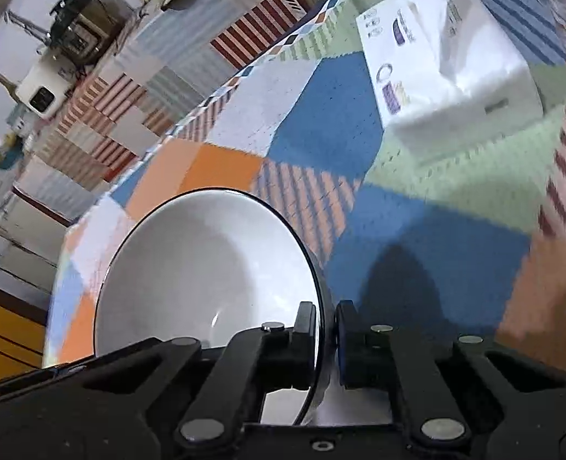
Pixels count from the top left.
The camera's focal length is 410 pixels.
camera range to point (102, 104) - 122.9 cm
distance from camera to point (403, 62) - 22.0 cm
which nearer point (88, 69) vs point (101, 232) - Point (101, 232)
